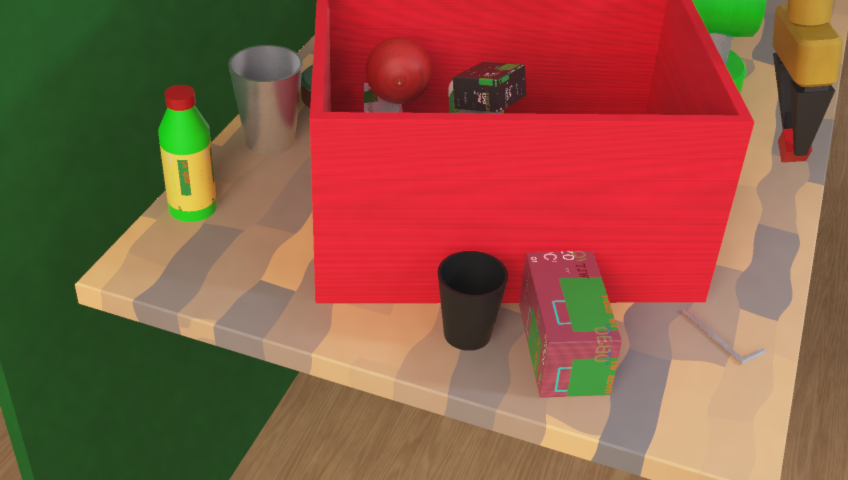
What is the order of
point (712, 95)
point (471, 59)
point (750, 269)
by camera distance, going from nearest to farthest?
point (712, 95) → point (750, 269) → point (471, 59)

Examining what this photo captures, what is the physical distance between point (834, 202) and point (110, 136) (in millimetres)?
1978

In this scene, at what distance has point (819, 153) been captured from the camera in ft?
4.441

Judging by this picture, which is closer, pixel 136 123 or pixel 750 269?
pixel 750 269

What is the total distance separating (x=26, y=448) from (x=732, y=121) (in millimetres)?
904

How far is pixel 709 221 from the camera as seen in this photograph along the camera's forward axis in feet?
3.486

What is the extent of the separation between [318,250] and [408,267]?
9.0cm

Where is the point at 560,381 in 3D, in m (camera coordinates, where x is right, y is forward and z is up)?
(0.125, 1.005, -0.130)

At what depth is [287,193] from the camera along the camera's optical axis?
124.7cm

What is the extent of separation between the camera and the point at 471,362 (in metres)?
1.050

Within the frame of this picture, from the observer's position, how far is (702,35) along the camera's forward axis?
1.116 meters

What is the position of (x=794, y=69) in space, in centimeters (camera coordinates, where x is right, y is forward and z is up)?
(35.4, 104.8, 16.3)

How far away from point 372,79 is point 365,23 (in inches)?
3.71

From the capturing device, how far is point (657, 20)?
1247mm

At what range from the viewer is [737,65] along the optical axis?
144.5 cm

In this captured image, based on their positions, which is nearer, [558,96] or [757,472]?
[757,472]

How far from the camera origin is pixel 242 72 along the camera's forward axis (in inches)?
50.76
